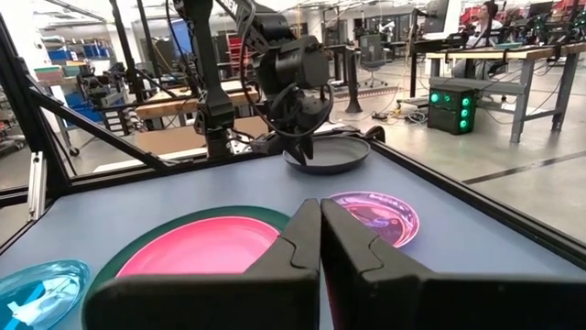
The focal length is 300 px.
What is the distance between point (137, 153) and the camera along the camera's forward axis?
724 mm

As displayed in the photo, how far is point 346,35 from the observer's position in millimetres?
4482

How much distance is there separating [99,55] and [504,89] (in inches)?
192.92

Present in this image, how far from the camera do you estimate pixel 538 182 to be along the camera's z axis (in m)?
2.107

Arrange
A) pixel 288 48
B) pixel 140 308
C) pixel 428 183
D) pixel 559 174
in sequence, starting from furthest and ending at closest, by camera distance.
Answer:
pixel 559 174 → pixel 428 183 → pixel 288 48 → pixel 140 308

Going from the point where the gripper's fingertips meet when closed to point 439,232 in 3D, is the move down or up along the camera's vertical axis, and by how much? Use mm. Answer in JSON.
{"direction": "down", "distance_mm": 77}

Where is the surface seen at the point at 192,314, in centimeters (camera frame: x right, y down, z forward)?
(-1.2, 1.8, 3.5)

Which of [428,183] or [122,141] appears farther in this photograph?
[122,141]

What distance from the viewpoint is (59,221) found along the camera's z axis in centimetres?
56.3

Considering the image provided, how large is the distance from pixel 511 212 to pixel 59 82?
4.503 metres

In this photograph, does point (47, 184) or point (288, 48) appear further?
point (47, 184)

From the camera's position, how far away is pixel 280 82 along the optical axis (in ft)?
1.629

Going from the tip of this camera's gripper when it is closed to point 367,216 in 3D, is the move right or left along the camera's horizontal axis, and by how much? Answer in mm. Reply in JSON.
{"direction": "right", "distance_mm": 106}

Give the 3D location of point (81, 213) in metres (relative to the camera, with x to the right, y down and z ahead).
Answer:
(-0.417, 0.099, 0.586)

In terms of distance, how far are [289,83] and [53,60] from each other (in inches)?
185.04

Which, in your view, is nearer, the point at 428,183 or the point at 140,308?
the point at 140,308

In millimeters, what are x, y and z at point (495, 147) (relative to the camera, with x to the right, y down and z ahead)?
(1910, -151, 2765)

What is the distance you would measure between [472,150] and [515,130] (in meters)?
0.572

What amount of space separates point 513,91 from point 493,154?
779 mm

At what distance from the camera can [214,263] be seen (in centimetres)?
36.0

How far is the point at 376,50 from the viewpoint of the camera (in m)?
4.340

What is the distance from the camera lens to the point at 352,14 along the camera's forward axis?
439.0 cm

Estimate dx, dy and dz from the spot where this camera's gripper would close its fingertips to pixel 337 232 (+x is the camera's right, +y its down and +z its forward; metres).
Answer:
(0.001, 0.000, -0.031)

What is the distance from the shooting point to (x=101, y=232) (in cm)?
51.0

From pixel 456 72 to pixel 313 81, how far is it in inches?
151.10

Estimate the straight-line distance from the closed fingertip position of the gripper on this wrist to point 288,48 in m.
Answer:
0.395

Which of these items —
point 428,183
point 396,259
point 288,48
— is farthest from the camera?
point 428,183
